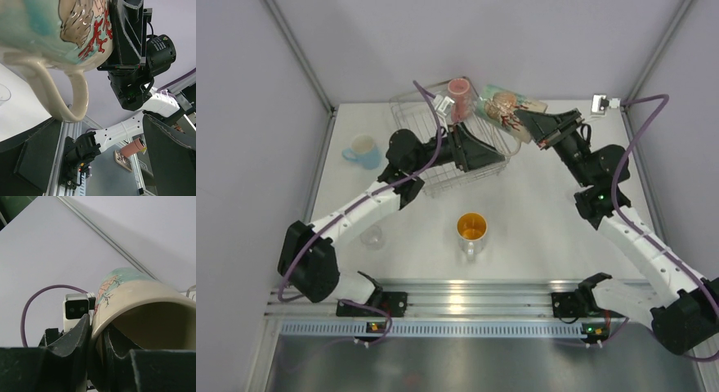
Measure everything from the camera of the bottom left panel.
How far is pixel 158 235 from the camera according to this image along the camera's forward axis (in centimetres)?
66.3

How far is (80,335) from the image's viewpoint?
0.307 ft

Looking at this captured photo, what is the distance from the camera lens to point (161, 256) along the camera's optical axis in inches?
29.86

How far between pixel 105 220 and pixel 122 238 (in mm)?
123

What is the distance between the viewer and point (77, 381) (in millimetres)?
62

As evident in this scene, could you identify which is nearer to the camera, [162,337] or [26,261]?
[162,337]

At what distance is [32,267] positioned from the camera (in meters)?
0.80

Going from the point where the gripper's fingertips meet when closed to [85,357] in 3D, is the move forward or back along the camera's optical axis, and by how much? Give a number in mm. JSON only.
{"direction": "back", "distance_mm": 50}

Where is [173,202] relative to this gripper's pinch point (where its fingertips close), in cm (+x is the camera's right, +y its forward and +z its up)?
(24.7, 36.4, 31.9)

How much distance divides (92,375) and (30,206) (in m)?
0.94

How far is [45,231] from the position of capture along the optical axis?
0.83 metres

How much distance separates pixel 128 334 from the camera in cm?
16.5

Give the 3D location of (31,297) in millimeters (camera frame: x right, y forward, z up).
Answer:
(-323, 775, -19)

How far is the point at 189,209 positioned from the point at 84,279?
53.8 cm

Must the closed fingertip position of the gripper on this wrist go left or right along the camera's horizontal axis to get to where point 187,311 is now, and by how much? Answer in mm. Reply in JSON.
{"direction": "right", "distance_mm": 69}

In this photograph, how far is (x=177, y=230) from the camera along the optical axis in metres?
0.59

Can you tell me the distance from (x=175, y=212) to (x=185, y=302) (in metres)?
0.57

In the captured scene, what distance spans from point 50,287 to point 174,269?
2.023ft

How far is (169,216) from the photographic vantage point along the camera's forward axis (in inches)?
22.05

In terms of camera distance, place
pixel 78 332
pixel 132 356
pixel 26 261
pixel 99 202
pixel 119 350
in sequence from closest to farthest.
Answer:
pixel 132 356, pixel 119 350, pixel 78 332, pixel 99 202, pixel 26 261

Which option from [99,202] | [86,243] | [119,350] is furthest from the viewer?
[86,243]

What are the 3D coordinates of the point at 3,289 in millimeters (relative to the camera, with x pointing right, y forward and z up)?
(-444, 754, 24)

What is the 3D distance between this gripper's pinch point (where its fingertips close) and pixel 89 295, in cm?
14.5

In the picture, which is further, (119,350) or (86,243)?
(86,243)

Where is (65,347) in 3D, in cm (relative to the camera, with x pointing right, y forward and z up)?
(-1.5, 7.5, -2.5)

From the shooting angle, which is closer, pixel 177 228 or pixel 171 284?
pixel 177 228
